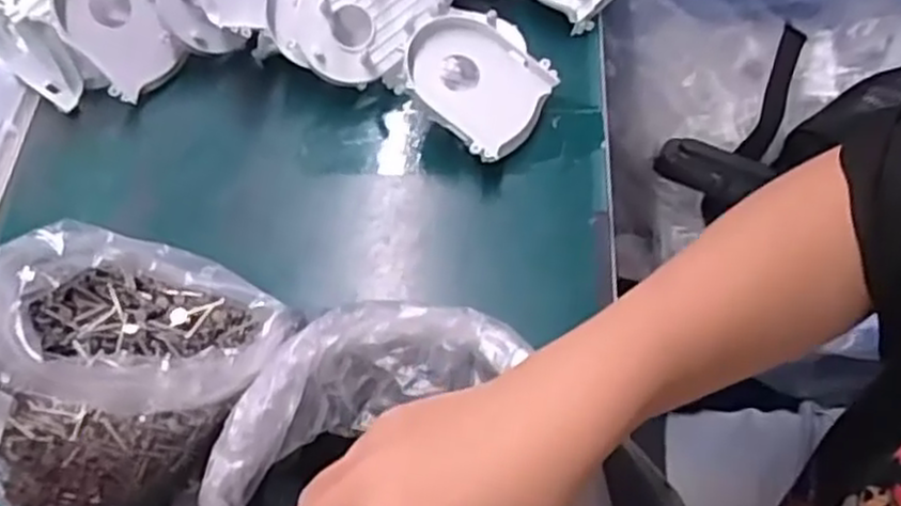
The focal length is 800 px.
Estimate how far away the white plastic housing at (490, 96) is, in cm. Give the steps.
Edge pixels: (420, 26), (535, 128)
Actual size ~ 8.8 cm
Size in pixels = sqrt((535 - 420)**2 + (128 - 26)**2) = 154 px
Depth = focal length * actual size / size in pixels = 800 * 8.8 / 154 = 45.7 cm
